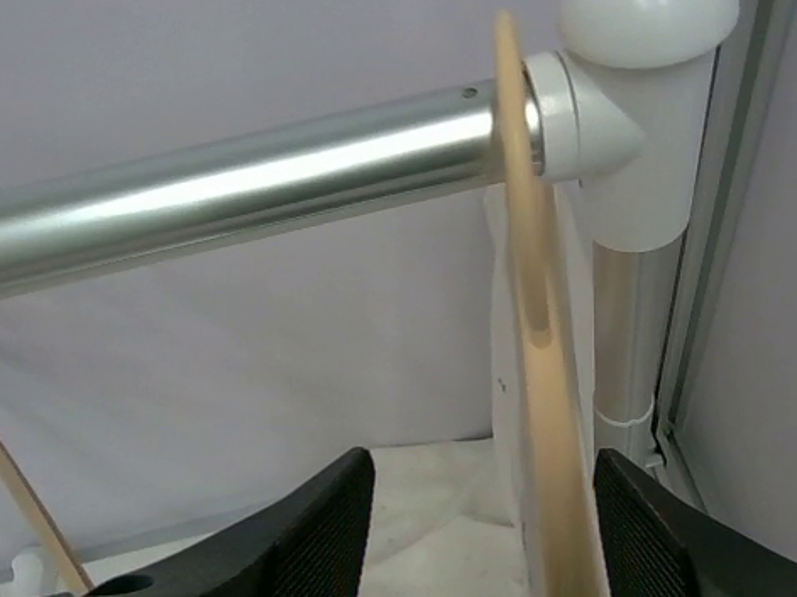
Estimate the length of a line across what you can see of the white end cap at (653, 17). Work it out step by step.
Real span ≈ 3.1 cm
Endpoints: (562, 17), (736, 17)
Span in the image = 736 − 562 = 174 px
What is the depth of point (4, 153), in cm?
31.7
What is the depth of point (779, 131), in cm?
36.7
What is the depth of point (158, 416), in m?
0.508
